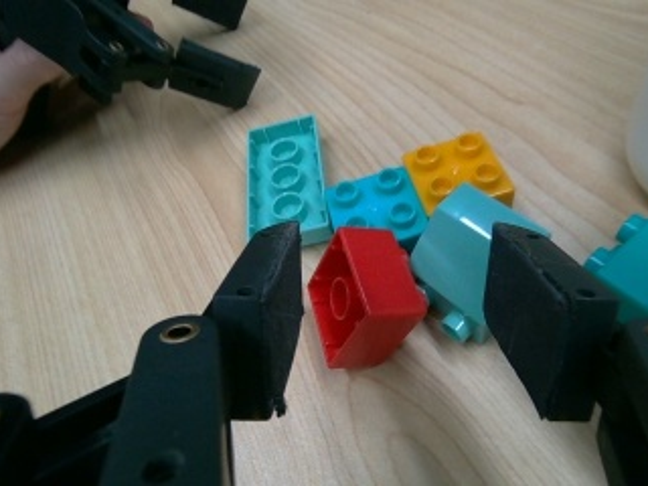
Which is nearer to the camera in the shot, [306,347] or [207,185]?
[306,347]

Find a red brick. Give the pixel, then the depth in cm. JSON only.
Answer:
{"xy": [361, 294], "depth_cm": 11.7}

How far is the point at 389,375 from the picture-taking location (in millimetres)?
139

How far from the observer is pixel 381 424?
13.1 cm

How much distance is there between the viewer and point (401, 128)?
200mm

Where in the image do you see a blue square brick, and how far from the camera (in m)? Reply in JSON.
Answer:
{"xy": [377, 203], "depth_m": 0.154}

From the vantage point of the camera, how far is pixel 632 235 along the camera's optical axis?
113 millimetres

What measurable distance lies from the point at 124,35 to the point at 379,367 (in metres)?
0.173

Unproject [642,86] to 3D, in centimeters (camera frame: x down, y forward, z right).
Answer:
(-4.9, 12.9, 10.0)

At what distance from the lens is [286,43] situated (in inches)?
10.38

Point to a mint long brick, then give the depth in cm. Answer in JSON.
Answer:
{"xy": [286, 187], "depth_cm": 18.0}

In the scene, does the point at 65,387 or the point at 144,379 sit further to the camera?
the point at 65,387

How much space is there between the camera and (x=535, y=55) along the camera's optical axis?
8.12 inches

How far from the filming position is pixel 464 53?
22.0cm

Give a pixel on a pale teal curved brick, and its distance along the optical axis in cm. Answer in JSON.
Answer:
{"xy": [452, 248], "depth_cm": 12.9}

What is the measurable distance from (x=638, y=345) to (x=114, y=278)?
0.187 meters

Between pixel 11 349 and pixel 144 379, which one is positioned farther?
pixel 11 349

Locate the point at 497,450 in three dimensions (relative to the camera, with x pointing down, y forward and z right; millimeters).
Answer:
(58, 119, 49)

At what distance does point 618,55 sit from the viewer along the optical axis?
19.3 centimetres

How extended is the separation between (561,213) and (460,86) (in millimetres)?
85

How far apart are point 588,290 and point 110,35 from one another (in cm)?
20.4
